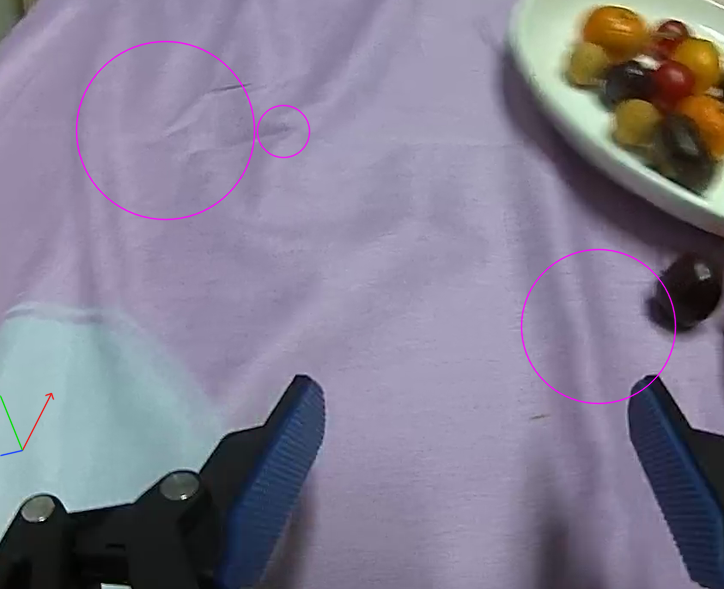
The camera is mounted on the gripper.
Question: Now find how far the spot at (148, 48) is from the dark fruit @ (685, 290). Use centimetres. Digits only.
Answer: 34.0

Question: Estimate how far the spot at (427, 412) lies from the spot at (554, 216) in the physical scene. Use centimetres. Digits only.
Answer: 10.5

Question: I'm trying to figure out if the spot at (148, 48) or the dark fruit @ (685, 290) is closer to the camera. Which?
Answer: dark fruit @ (685, 290)

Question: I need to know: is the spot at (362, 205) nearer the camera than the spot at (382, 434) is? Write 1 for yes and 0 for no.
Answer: 0

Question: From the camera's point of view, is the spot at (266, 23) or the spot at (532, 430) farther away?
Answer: spot at (266, 23)

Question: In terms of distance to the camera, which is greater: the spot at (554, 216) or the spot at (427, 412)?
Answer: spot at (554, 216)

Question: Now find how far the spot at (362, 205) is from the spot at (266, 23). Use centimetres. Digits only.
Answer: 17.1

